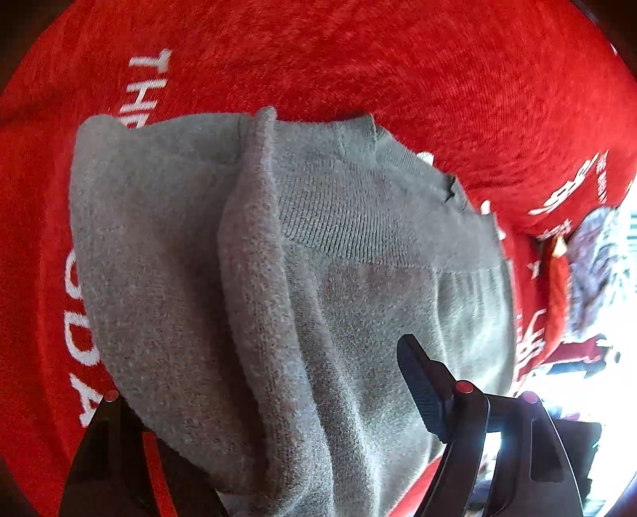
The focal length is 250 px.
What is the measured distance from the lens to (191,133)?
0.10 metres

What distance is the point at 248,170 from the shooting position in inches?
4.33

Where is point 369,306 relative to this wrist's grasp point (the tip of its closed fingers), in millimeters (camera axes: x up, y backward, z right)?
(15, -5, 28)

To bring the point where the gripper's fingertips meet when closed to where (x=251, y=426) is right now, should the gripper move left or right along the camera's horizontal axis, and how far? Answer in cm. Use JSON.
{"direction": "left", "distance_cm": 2.5}

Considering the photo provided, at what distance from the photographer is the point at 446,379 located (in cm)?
7.7

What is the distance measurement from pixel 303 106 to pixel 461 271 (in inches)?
7.76

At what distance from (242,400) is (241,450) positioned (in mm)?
20

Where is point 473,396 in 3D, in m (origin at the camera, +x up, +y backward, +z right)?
(-0.043, -0.065, 0.053)

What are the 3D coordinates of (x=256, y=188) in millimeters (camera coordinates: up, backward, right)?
(38, -106, -29)

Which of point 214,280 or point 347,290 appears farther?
point 347,290

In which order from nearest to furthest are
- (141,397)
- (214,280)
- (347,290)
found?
(141,397), (214,280), (347,290)

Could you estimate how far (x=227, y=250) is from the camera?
0.09 m

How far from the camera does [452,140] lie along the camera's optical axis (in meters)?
0.17

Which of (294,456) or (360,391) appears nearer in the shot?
(294,456)

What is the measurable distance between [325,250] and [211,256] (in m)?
0.06

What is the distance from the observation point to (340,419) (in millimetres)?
91

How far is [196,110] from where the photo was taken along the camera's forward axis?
117mm

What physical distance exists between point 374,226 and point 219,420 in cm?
13.7

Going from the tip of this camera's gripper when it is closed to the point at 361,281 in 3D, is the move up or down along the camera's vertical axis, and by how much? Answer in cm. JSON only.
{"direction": "up", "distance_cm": 2.9}

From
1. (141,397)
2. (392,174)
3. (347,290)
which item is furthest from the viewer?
(392,174)

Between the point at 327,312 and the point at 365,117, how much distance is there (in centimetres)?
13.7

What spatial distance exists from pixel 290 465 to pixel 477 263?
0.26 meters

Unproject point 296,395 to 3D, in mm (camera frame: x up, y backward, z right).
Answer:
(-44, -80, -8)

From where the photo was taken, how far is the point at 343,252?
0.454ft

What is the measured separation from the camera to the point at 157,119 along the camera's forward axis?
10.7 centimetres

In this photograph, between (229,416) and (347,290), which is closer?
(229,416)

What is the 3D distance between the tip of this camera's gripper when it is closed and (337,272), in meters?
0.04
